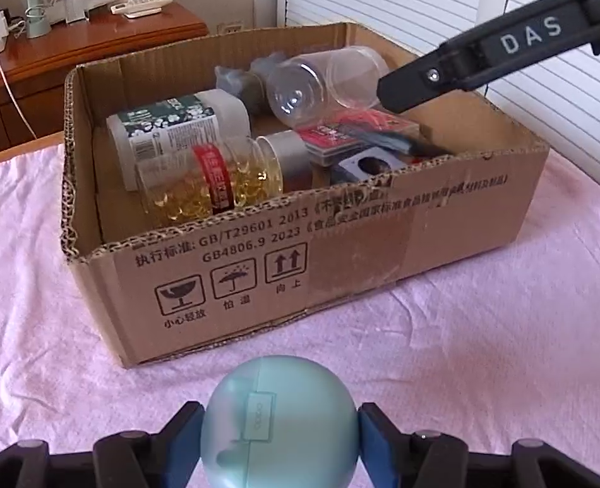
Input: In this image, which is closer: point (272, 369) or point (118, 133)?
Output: point (272, 369)
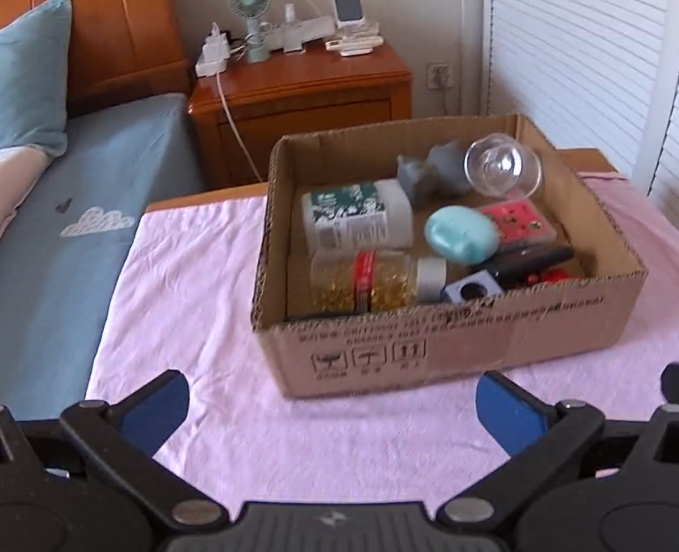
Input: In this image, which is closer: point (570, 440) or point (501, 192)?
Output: point (570, 440)
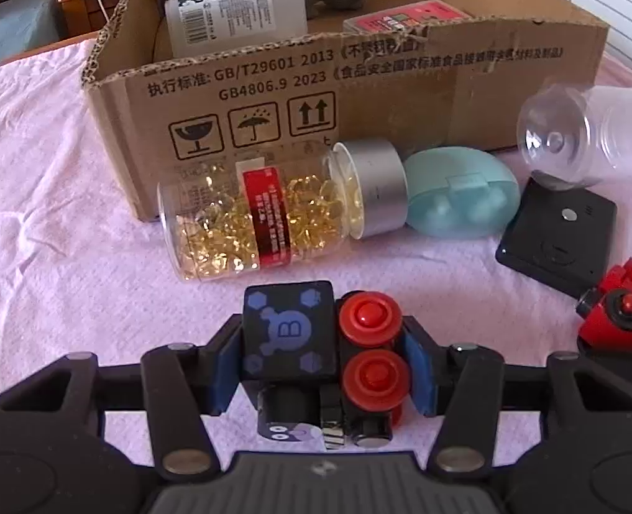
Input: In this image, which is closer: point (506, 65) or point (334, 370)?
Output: point (334, 370)
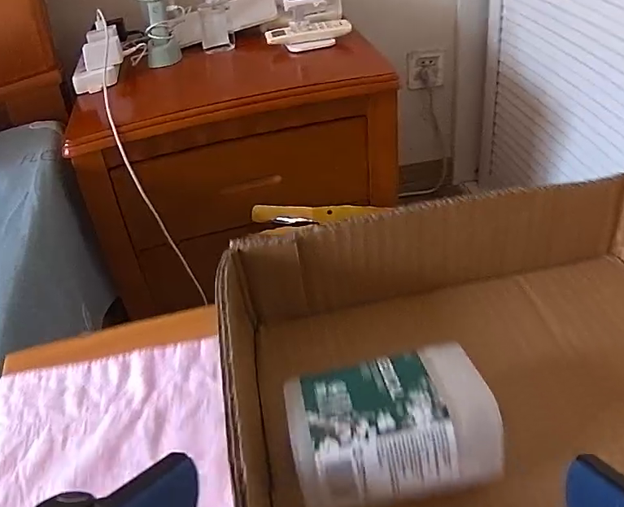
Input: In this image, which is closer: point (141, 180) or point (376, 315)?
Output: point (376, 315)
